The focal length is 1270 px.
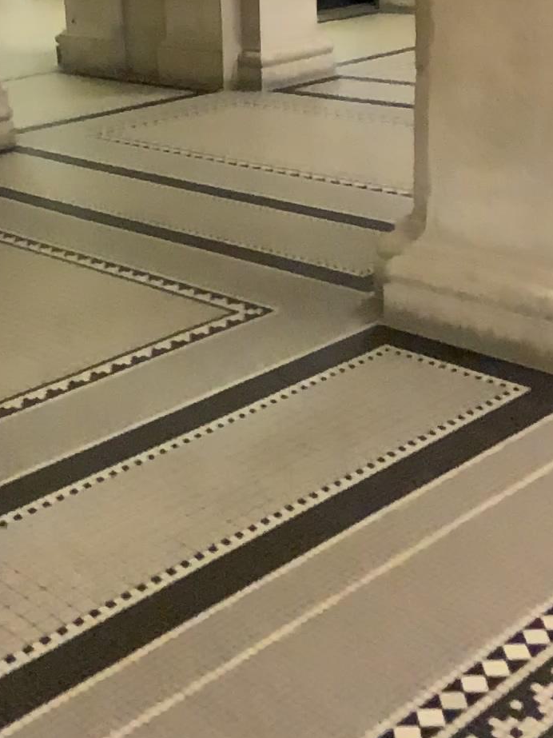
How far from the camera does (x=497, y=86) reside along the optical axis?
11.6ft

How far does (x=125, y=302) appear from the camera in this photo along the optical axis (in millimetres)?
4117

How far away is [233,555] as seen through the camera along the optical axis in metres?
2.66

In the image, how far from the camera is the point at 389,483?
2967mm

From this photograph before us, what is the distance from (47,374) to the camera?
3589mm

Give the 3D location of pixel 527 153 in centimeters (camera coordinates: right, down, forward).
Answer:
(69, -60, 353)

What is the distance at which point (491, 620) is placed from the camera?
2.45m

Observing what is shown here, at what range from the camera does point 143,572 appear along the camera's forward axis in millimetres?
2618

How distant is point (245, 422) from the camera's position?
130 inches

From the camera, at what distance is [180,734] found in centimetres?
216
